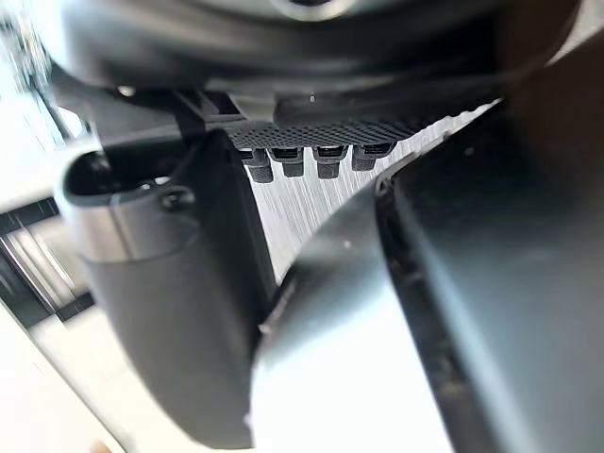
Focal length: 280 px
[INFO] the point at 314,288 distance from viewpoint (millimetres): 63
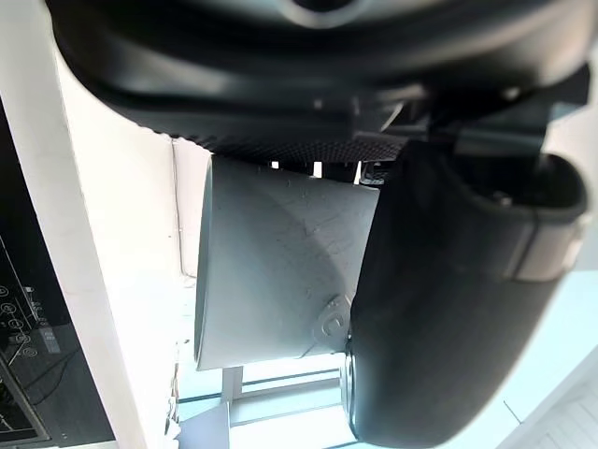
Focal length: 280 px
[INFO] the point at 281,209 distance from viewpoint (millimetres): 85
